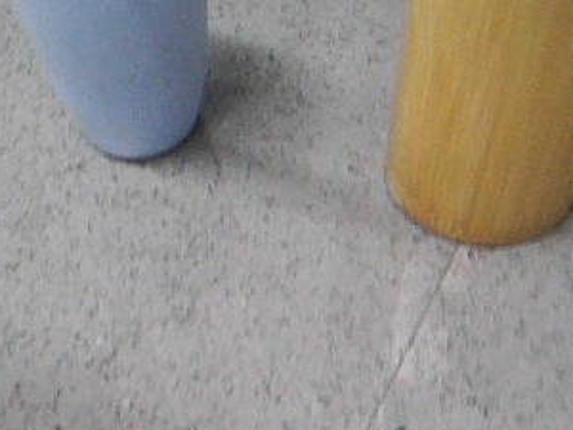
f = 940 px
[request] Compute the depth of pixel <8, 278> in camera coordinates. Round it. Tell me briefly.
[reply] I'd say 15 inches.
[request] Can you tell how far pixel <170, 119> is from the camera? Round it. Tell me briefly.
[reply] 16 inches or so.
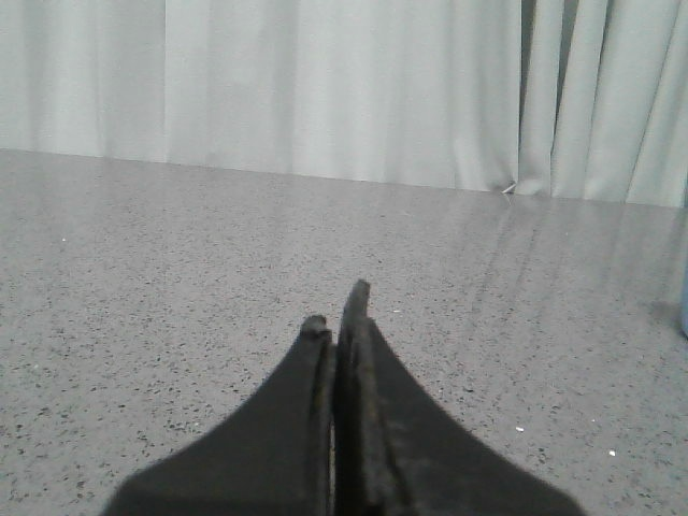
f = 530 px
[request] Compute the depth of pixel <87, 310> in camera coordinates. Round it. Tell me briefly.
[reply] I'd say 14 inches.
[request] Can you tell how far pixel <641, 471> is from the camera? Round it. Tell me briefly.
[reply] 10 inches or so.
